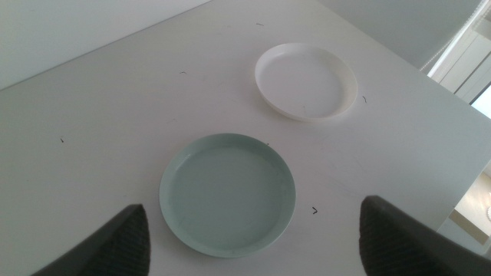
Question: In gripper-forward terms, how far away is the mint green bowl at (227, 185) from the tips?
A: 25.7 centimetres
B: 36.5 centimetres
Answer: B

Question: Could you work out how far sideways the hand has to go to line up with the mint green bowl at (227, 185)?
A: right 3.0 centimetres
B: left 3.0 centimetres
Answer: B

